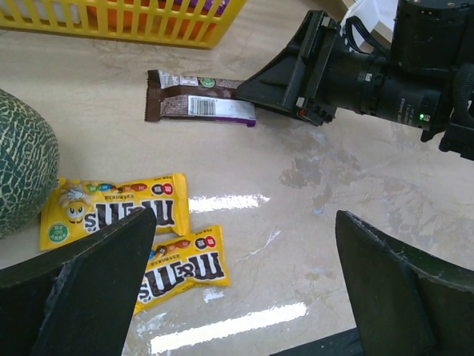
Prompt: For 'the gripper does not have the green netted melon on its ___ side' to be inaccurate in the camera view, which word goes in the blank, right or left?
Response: left

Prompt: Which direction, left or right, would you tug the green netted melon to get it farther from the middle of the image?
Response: left

